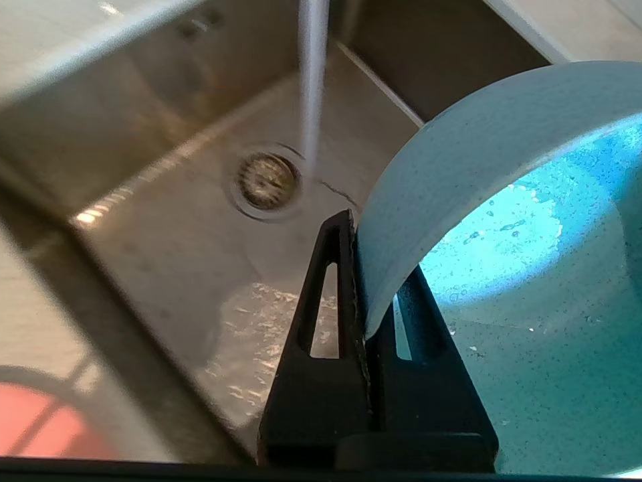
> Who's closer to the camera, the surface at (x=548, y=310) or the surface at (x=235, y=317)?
Going with the surface at (x=548, y=310).
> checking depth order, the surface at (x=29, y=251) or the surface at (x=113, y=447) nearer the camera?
That's the surface at (x=113, y=447).
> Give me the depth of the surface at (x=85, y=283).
Approximately 16.2 inches.
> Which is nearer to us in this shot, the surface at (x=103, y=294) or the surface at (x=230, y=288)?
The surface at (x=103, y=294) is nearer.
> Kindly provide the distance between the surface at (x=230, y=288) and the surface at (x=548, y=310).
Close to 15.8 inches.
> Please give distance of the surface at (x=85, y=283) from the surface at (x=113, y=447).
Around 7.5 inches, point to point.
